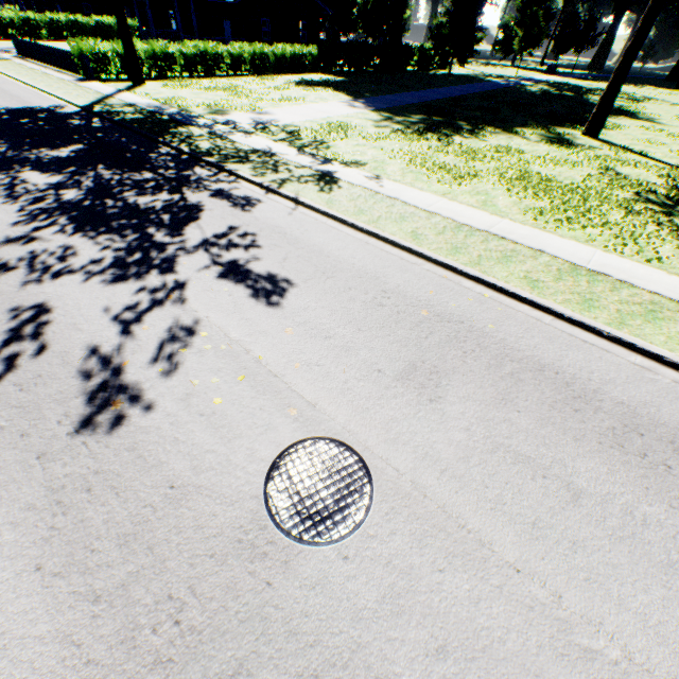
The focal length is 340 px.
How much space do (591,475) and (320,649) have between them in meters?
3.36

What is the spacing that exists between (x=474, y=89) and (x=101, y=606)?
39794mm

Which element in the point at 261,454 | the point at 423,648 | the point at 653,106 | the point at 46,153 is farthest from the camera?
the point at 653,106

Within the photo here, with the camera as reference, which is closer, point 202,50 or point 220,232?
point 220,232

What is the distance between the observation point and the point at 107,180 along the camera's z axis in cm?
945

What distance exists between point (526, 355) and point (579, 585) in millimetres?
3039

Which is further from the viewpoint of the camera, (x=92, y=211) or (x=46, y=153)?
(x=46, y=153)

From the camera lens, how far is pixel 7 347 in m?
4.75

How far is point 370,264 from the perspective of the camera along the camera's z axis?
23.0ft

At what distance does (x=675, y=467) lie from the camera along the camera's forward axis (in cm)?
400

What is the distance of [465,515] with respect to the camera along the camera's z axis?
3.46m

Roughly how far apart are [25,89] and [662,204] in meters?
29.6

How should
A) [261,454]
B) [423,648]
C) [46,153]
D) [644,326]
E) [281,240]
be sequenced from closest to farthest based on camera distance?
[423,648] → [261,454] → [644,326] → [281,240] → [46,153]

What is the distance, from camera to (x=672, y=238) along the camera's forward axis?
887 cm

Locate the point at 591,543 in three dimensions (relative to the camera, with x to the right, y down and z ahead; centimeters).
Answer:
(247, 200, 333)

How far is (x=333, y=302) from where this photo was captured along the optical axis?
5.95 metres

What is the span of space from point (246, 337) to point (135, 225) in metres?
4.73

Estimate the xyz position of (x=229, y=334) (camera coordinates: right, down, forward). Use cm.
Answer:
(-168, -7, 520)

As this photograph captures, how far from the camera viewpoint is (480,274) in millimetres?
6777

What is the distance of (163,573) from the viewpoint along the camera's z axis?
2951mm

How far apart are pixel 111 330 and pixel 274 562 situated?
4.11 m

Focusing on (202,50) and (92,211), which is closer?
(92,211)

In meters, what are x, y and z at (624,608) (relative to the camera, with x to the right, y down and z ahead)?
(2.49, 2.35, 2.96)
